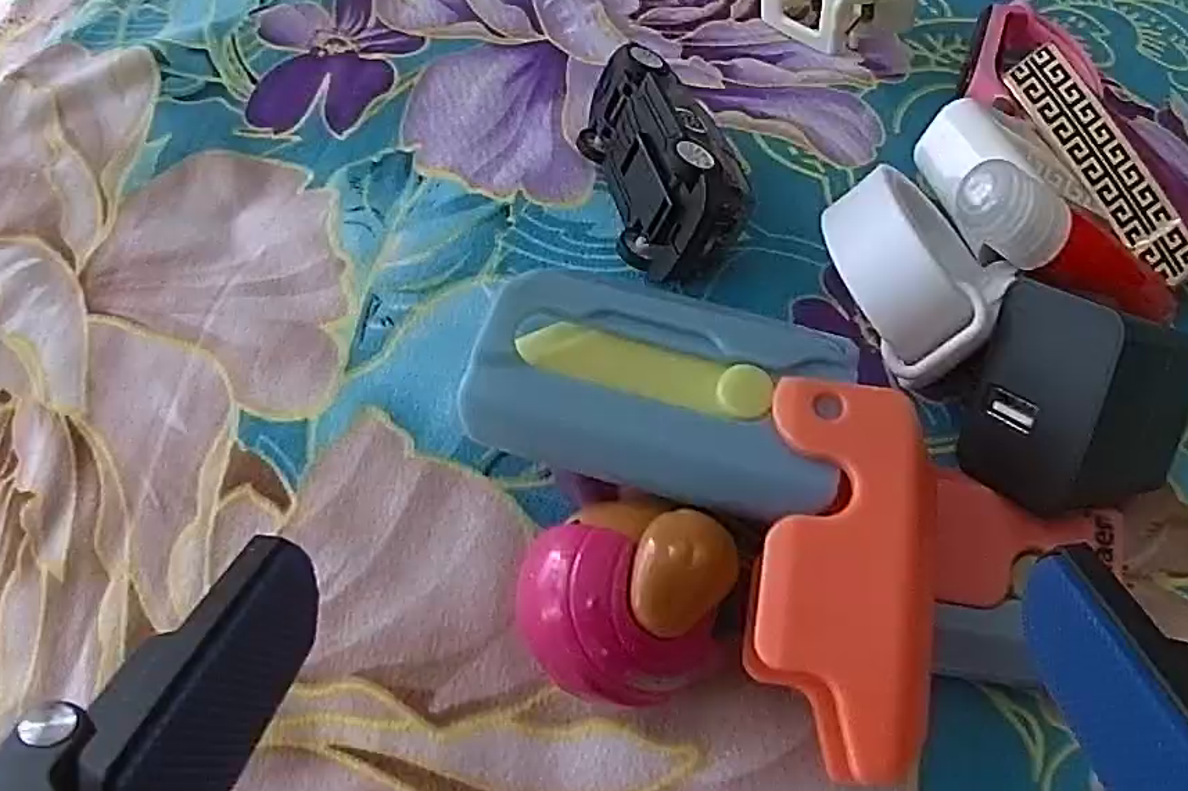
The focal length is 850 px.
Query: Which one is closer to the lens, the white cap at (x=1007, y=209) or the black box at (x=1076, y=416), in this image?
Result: the black box
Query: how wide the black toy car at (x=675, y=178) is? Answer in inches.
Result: approx. 1.3 in
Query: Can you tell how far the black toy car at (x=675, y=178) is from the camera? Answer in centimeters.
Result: approx. 20.0 cm
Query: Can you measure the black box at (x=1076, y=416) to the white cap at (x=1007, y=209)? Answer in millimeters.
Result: approx. 50 mm
